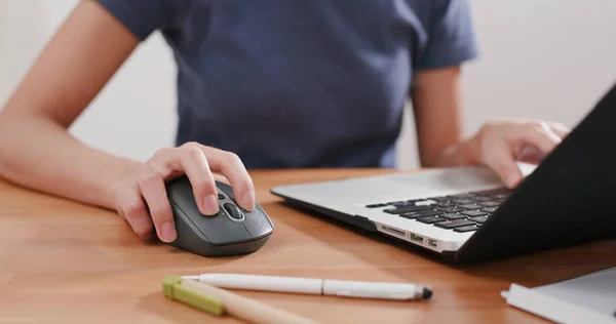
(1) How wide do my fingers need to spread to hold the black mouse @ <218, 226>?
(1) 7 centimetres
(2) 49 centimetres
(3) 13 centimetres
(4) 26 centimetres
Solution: (1) 7 centimetres
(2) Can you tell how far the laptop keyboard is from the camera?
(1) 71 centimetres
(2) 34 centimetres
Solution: (1) 71 centimetres
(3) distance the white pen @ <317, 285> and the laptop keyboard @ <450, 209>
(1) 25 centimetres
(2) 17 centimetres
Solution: (2) 17 centimetres
